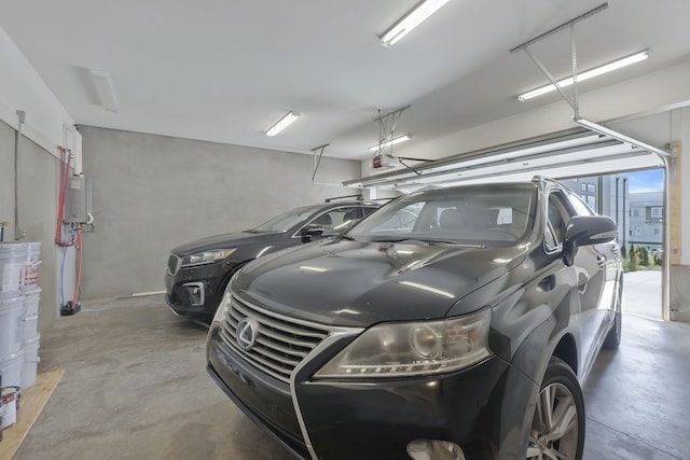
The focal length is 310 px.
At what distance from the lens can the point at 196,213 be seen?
6.55 meters

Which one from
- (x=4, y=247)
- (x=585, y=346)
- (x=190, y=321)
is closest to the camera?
(x=585, y=346)

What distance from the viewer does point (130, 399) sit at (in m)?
2.19

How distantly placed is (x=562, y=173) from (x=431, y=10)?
4755 millimetres

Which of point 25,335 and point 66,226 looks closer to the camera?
point 25,335

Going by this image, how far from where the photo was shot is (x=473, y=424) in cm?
87

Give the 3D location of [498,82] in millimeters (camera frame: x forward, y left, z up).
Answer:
(3998, -1979, 1902)

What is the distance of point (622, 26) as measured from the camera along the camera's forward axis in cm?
285

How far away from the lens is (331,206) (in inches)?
169

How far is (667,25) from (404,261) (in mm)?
3699

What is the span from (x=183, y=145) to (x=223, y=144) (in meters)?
0.80

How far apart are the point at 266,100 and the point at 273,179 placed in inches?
117

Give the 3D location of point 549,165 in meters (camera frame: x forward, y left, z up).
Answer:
(5.30, -3.49, 1.11)

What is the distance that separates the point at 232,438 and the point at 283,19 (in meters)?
3.22

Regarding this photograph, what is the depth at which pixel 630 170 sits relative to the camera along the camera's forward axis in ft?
16.8

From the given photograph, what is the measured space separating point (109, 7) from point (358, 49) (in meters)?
2.19

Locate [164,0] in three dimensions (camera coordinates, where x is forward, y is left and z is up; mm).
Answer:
(2525, 1469, 1868)

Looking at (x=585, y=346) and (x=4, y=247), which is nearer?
(x=585, y=346)

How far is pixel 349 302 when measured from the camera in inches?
41.6

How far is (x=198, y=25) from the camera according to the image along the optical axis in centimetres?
285

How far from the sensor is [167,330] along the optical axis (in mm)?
3664

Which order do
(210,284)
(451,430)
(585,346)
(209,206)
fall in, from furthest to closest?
(209,206)
(210,284)
(585,346)
(451,430)

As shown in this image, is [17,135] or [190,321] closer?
[17,135]
